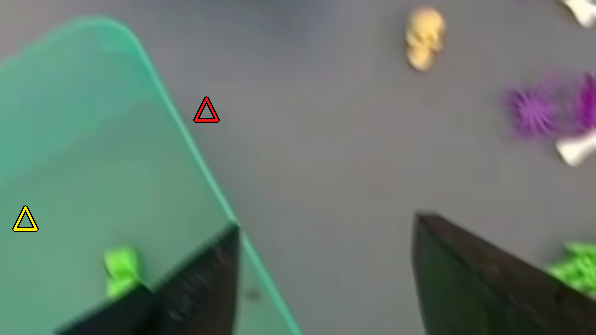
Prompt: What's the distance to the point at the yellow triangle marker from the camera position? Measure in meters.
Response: 0.229m

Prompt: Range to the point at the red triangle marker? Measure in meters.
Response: 0.236m

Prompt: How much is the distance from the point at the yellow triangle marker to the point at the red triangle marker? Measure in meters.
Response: 0.092m

